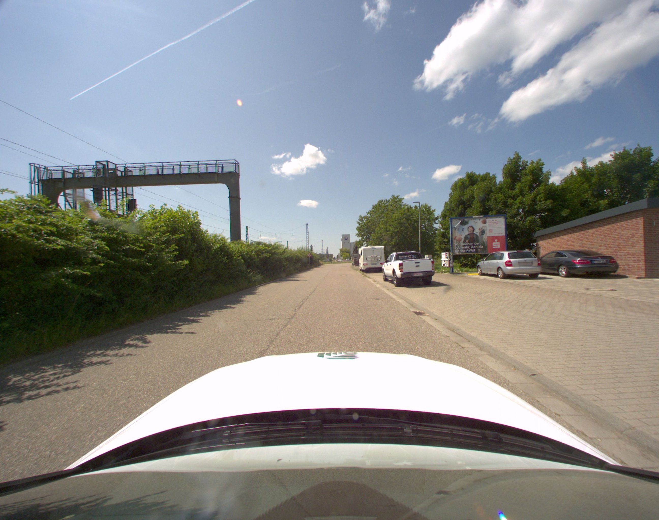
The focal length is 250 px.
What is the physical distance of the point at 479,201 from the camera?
22176 millimetres

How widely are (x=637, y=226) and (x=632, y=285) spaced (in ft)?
12.1

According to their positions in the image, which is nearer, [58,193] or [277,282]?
[277,282]

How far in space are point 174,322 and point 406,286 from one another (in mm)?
9957

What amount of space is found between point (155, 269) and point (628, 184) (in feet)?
98.4

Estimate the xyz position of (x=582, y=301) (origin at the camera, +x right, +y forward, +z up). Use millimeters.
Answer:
(6711, 6649, -1146)

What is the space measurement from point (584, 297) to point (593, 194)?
2090 cm

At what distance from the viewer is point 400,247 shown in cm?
3130

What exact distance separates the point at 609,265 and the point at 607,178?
46.2ft

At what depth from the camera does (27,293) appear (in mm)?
4302

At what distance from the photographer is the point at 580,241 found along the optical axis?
14.1m

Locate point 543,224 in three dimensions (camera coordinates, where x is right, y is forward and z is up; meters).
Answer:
(15.22, 17.93, 2.47)

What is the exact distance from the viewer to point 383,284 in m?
14.0

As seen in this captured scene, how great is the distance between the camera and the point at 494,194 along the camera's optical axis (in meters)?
20.8

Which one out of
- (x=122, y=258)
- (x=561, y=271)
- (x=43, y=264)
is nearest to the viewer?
(x=43, y=264)

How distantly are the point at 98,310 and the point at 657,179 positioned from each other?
104 feet

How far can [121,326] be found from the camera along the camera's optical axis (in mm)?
5416

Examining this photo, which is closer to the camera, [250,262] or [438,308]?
[438,308]

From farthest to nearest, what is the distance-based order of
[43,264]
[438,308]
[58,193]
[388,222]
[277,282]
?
[388,222] → [58,193] → [277,282] → [438,308] → [43,264]

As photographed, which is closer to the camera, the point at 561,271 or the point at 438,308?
the point at 438,308

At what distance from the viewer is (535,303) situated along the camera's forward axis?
22.6 ft

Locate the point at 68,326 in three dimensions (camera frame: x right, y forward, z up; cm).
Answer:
(-519, 480, -132)

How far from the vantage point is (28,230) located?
4033 millimetres
